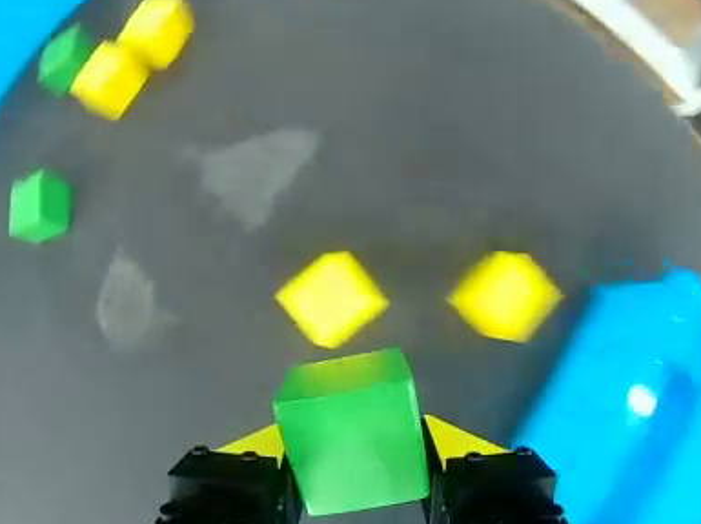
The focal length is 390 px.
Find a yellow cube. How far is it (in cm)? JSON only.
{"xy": [334, 299], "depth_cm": 16.0}
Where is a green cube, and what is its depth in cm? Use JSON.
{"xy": [346, 412], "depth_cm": 8.8}
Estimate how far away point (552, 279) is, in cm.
19.8
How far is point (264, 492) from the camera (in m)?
0.072
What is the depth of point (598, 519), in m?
0.191
